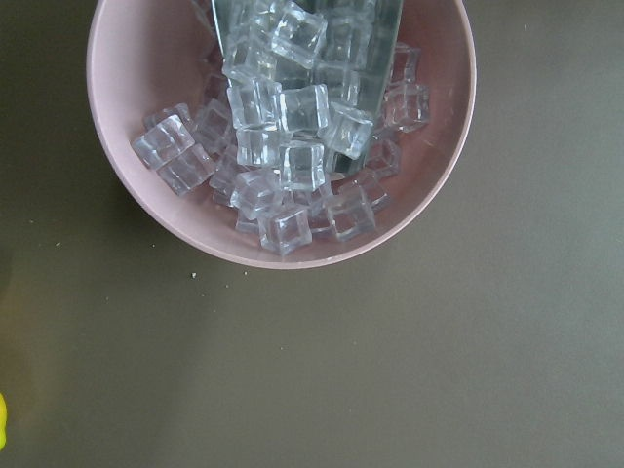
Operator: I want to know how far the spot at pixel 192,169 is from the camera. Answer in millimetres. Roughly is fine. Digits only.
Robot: 270
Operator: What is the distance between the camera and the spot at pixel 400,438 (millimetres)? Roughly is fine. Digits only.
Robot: 345
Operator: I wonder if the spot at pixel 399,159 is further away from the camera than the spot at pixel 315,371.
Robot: no
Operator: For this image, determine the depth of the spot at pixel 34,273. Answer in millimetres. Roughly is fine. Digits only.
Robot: 326
